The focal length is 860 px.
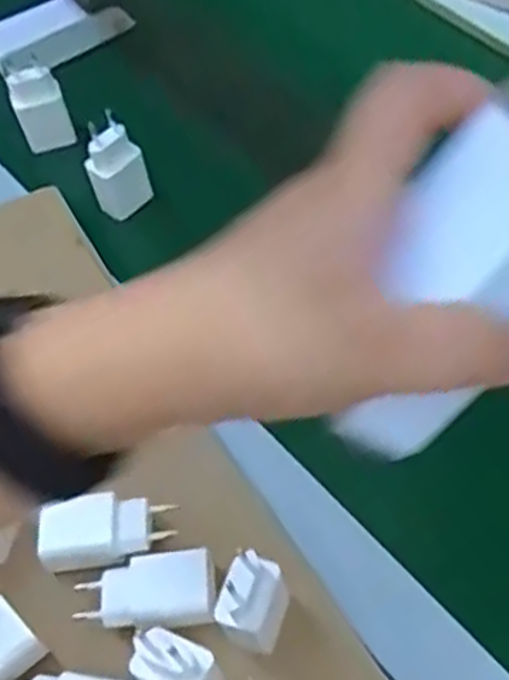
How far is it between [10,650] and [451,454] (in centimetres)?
30.3

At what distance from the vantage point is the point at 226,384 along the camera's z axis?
22.3 centimetres

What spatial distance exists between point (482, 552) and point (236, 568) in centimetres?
22.6

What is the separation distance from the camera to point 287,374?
22.3 centimetres

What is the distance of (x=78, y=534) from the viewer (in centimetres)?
49.9

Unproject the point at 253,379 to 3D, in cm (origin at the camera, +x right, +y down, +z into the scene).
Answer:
(0.0, 1.1, 22.3)

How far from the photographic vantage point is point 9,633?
0.467 m

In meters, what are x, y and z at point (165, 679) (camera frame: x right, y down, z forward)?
(-0.045, 0.170, 0.417)

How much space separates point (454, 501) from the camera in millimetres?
578

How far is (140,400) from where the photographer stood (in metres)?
0.222

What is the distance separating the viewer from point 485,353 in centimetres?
22.3

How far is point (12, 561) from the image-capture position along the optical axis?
523 mm

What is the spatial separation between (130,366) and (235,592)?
0.237 m

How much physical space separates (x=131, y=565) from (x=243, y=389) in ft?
0.987

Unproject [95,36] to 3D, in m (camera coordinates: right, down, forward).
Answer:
(-0.141, -0.269, 0.842)

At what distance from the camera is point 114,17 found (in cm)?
84.1
